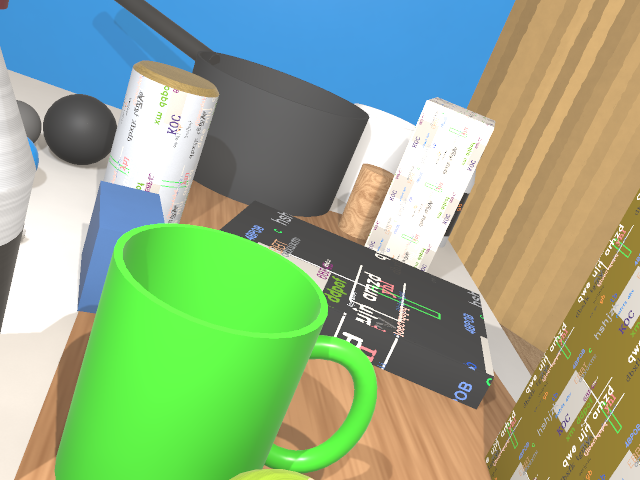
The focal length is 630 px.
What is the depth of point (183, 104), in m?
0.453
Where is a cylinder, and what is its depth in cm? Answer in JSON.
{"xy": [365, 201], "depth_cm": 65.9}
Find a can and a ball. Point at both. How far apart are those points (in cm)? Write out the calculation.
Can: at (162, 133), depth ≈ 45.8 cm
Ball: at (79, 129), depth ≈ 53.9 cm
Gap in the image plane ≈ 9.3 cm
Depth gap = 53.9 − 45.8 = 8.1 cm
Straight-line distance = √(gap in the image plane² + depth gap²) = √(9.3² + 8.1²) = 12.3 cm
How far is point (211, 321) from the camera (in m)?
0.296
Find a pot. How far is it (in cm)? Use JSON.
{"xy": [266, 128], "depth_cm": 61.3}
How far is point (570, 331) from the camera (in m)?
0.335
